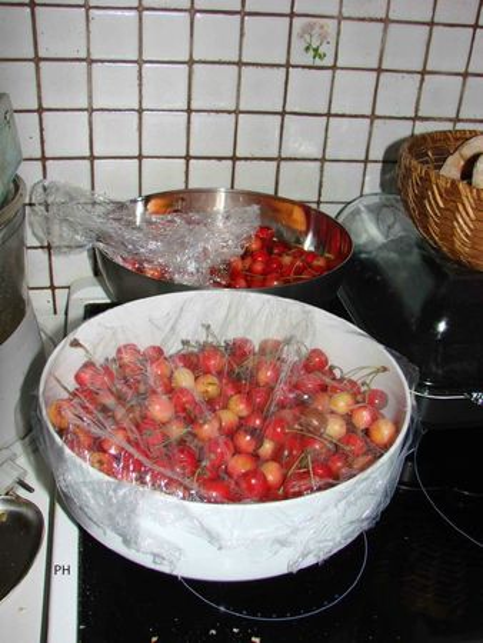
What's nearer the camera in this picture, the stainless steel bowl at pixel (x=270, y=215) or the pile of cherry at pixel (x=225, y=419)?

pile of cherry

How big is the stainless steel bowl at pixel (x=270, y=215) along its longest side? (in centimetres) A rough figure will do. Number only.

30

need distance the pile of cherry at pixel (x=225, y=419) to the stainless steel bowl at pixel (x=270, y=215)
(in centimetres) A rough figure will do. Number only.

41

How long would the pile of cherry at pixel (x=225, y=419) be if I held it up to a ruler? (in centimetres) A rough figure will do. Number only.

31

